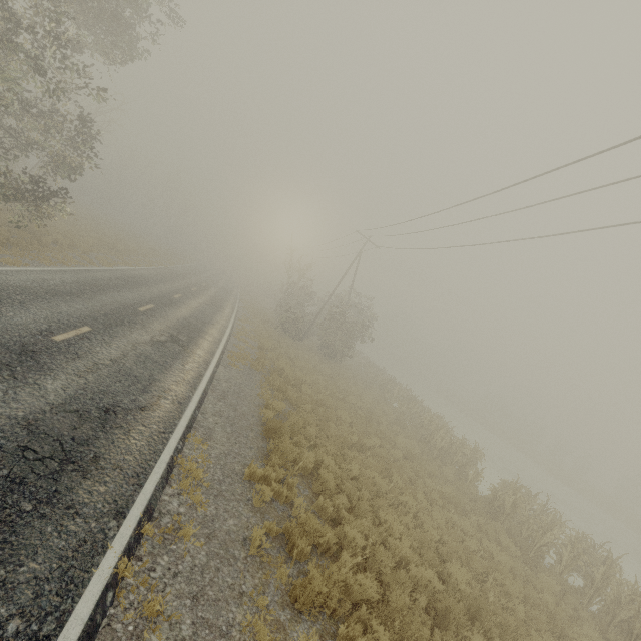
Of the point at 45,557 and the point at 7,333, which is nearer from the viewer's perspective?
the point at 45,557

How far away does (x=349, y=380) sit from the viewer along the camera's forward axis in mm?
25859

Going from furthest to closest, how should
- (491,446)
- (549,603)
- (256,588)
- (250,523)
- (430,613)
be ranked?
1. (491,446)
2. (549,603)
3. (430,613)
4. (250,523)
5. (256,588)

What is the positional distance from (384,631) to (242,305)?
1201 inches

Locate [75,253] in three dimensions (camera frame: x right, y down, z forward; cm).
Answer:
(-1344, -366, 1759)

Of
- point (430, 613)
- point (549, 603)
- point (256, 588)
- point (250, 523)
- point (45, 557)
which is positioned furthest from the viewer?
point (549, 603)

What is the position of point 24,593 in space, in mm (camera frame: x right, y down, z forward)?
(-3008, 2774, 3258)

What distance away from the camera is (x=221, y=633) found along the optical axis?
4.06m

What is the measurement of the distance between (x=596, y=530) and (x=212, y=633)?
31.6 m

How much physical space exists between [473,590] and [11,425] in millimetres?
9996

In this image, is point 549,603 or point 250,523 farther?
point 549,603

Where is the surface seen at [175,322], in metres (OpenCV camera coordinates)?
(-6.59, 0.07, 14.59)

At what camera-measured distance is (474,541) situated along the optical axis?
396 inches

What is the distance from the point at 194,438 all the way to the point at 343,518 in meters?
4.08

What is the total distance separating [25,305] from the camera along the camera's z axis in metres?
8.63

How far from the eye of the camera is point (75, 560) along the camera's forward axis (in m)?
3.79

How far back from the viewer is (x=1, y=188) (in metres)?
12.0

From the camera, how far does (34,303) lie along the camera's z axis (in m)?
9.02

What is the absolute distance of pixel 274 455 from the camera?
27.4ft

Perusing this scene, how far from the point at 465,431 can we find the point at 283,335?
82.2ft

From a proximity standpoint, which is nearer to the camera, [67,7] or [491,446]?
[67,7]
